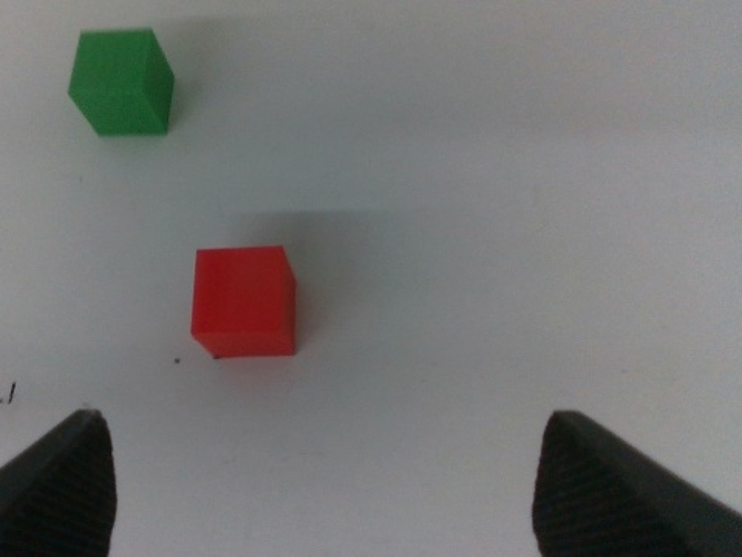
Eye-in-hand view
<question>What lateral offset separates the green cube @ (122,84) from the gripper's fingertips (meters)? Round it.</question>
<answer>0.11 m to the left</answer>
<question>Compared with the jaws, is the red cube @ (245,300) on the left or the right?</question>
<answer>Left</answer>
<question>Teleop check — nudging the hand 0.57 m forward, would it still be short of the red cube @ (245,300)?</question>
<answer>No</answer>
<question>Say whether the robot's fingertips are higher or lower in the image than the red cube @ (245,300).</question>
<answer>Lower</answer>
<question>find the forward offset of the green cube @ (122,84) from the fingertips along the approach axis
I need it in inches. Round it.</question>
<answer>Approx. 14 in</answer>
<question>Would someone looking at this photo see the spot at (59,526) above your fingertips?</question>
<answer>No</answer>
